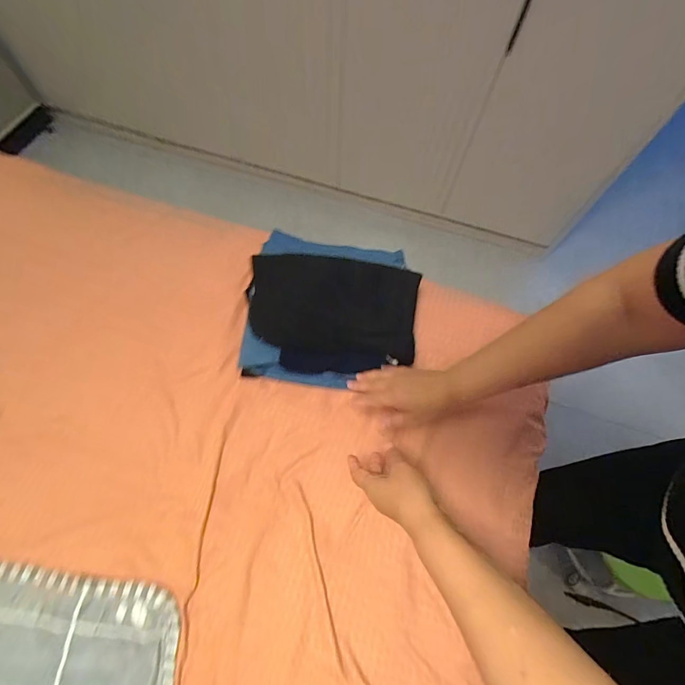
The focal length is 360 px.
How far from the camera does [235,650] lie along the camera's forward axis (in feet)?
1.649

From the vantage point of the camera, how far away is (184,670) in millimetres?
491

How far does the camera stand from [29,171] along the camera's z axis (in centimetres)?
88.8

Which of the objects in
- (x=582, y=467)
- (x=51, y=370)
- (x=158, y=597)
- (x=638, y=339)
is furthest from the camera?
(x=51, y=370)

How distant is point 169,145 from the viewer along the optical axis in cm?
165.4

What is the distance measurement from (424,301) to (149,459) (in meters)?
0.571

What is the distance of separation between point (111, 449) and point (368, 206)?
1.275 meters

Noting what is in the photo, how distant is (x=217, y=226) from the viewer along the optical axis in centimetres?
78.9

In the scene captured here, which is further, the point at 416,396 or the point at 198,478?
the point at 198,478

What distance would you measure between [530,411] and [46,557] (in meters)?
0.804

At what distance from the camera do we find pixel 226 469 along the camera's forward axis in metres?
0.608

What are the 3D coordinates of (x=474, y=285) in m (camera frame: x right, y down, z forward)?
(0.623, -0.270, 1.722)

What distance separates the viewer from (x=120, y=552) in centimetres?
54.6

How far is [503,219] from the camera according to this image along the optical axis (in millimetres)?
1380

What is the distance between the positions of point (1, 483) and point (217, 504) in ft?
1.106

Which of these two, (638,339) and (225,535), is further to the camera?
(225,535)

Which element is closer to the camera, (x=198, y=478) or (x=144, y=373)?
(x=198, y=478)

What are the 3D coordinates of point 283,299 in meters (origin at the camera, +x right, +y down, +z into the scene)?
(-0.105, -0.076, 0.649)

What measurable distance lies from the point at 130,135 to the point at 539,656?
2.197m

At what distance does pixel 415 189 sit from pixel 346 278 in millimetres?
715

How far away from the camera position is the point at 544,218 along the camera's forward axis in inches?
52.71

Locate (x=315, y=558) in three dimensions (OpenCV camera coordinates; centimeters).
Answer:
(-4.1, 33.4, 56.1)

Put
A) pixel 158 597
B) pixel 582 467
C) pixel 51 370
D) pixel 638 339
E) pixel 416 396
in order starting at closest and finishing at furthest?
pixel 638 339
pixel 416 396
pixel 158 597
pixel 582 467
pixel 51 370
